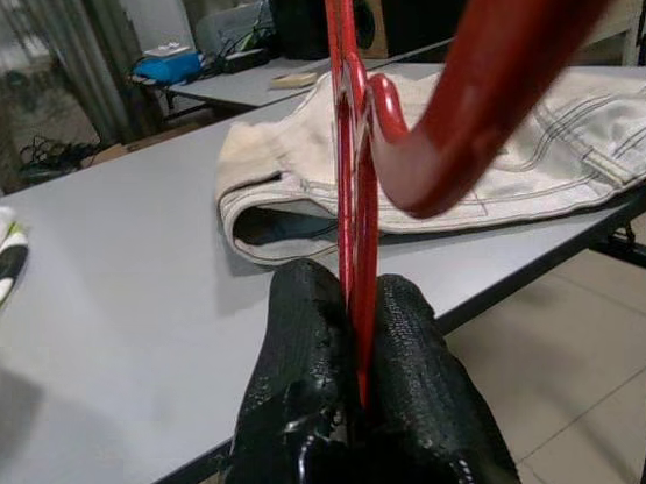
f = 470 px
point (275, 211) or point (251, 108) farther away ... point (251, 108)
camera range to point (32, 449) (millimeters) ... 229
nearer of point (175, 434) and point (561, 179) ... point (175, 434)
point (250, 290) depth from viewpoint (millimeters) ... 329
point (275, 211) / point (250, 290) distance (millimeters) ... 87
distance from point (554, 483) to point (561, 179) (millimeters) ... 725
